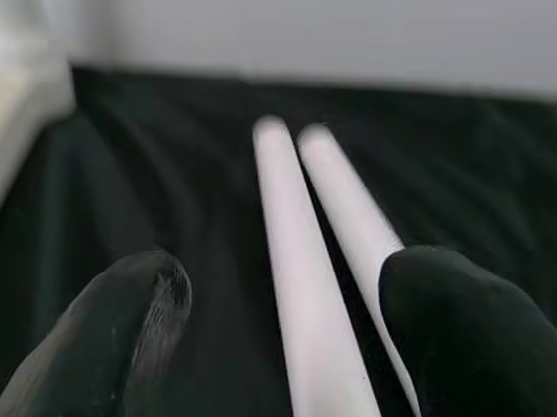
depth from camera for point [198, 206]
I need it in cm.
29.9 cm
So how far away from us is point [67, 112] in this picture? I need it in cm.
36.9 cm
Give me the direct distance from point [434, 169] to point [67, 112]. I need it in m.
0.252 m
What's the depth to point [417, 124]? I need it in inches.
15.3 in
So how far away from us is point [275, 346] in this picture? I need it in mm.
233 mm
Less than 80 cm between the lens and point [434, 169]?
yes
